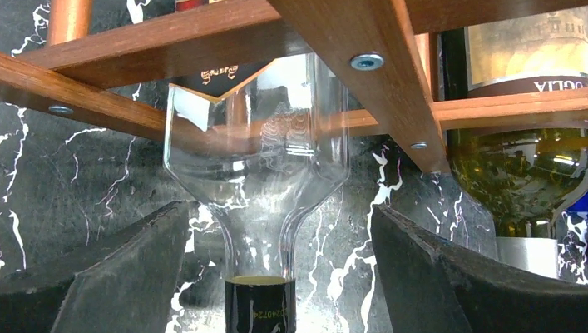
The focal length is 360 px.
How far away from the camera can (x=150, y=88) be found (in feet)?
0.696

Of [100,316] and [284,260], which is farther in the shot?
[284,260]

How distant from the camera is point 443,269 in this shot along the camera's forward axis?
0.083m

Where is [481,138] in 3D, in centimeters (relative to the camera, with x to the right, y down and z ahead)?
(10.2, -1.5, 19.7)

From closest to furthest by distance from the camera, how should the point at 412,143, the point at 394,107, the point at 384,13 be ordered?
the point at 384,13, the point at 394,107, the point at 412,143

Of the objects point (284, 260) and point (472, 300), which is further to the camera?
point (284, 260)

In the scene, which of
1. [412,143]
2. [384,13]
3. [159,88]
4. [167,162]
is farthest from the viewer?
[159,88]

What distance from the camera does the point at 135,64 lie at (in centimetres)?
10.7

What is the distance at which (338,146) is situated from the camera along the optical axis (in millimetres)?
141

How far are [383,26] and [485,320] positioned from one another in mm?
58

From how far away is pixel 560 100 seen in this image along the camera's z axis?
0.146 meters

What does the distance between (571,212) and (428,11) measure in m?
0.353

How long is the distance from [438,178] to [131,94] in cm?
23.0

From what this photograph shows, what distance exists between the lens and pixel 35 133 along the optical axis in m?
0.189

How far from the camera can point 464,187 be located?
21.8 cm

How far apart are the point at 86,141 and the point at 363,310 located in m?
0.206

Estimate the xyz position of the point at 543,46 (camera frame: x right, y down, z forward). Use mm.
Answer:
(125, -60, 182)

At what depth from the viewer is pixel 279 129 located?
130mm

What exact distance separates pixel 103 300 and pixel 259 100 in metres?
0.080

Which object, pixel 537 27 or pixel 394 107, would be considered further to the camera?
pixel 537 27

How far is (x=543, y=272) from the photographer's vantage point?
0.185m

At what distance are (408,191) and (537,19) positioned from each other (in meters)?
0.136

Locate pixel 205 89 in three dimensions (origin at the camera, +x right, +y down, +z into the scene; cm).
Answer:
(-3.3, -2.9, 13.3)
